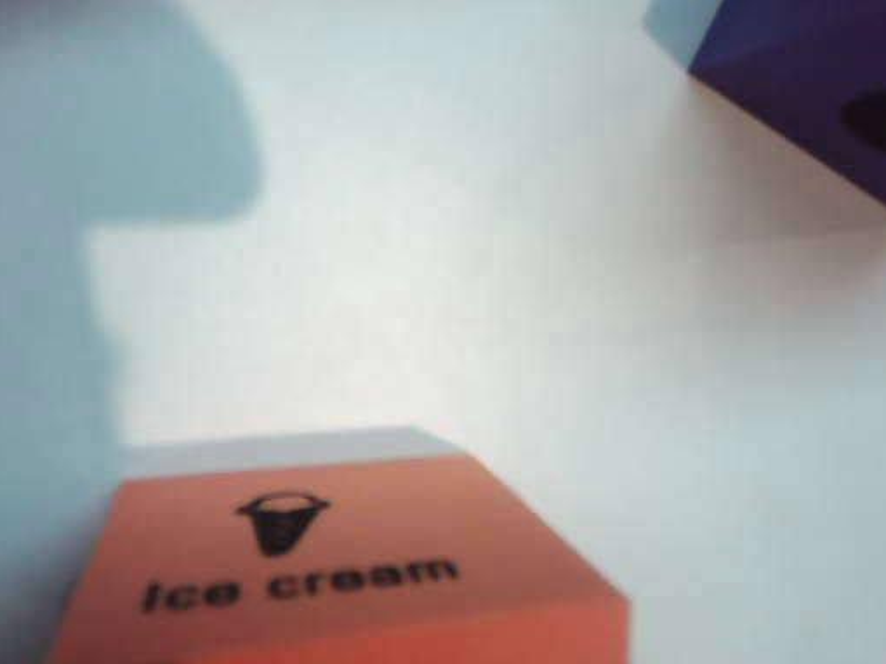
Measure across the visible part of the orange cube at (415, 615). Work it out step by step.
Physical span: about 4.9 cm
Edges: (68, 615), (628, 615)
Apparent span = 628 - 68 = 560 px
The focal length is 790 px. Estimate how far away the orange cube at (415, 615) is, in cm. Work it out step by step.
Distance = focal length * physical span / apparent span = 790 * 4.9 / 560 = 6.9 cm
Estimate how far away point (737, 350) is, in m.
0.127
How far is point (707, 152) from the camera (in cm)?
12.0
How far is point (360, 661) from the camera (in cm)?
6.4
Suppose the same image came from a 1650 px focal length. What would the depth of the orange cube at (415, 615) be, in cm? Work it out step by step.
Distance = focal length * physical span / apparent span = 1650 * 4.9 / 560 = 14.4 cm
